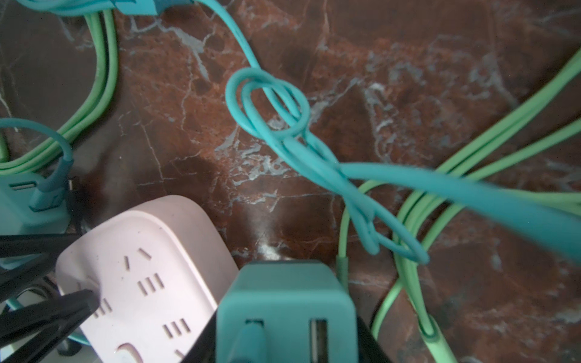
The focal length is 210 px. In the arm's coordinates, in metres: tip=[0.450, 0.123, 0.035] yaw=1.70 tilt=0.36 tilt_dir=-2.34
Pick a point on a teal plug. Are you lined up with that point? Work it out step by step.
Teal plug: pixel (286, 292)
Spot straight below the gripper: (290, 268)
Offset right in the image ≈ 0.008 m
Offset up in the image ≈ 0.026 m (as if seen from straight overhead; perspective puts the point's pixel below the landing spot)
Image right, in the arm's axes = (cos(yaw), sin(yaw)) = (cos(1.70), sin(1.70)) = (-0.129, 0.992)
Image up, in the arm's axes = (-sin(yaw), cos(yaw)) = (-0.992, -0.129)
Move = offset right * image right + offset up * image up = 0.008 * (-0.129, 0.992) + 0.026 * (-0.992, -0.129) = (-0.027, 0.005) m
New position = tip + move = (0.450, 0.123) + (-0.027, 0.005) = (0.423, 0.128) m
Distance to move = sqrt((-0.027)^2 + 0.005^2) = 0.027 m
Lined up (within 0.02 m)? 0.027 >= 0.02, so no
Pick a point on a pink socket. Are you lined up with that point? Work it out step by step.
Pink socket: pixel (147, 276)
Spot straight below the gripper: (290, 268)
Offset right in the image ≈ -0.066 m
Offset up in the image ≈ 0.006 m (as if seen from straight overhead; perspective puts the point's pixel below the landing spot)
Image right, in the arm's axes = (cos(yaw), sin(yaw)) = (cos(1.70), sin(1.70)) = (-0.129, 0.992)
Image up, in the arm's axes = (-sin(yaw), cos(yaw)) = (-0.992, -0.129)
Move = offset right * image right + offset up * image up = -0.066 * (-0.129, 0.992) + 0.006 * (-0.992, -0.129) = (0.003, -0.066) m
New position = tip + move = (0.450, 0.123) + (0.003, -0.066) = (0.453, 0.057) m
Distance to move = sqrt(0.003^2 + (-0.066)^2) = 0.066 m
Lined up (within 0.02 m)? 0.066 >= 0.02, so no
